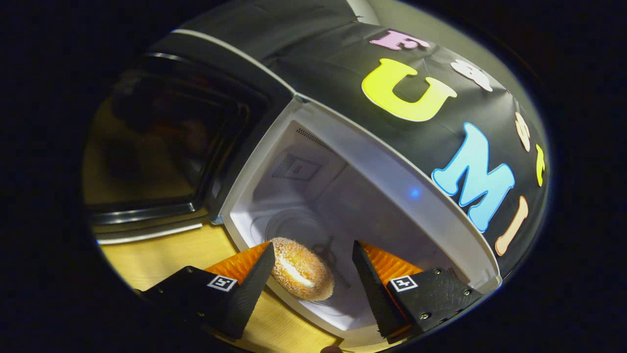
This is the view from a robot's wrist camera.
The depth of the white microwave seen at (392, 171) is 102mm.
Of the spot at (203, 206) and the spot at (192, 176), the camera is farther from the spot at (203, 206).
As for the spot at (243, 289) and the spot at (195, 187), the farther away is the spot at (195, 187).
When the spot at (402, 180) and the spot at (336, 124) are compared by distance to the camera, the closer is the spot at (402, 180).
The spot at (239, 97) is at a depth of 102mm.
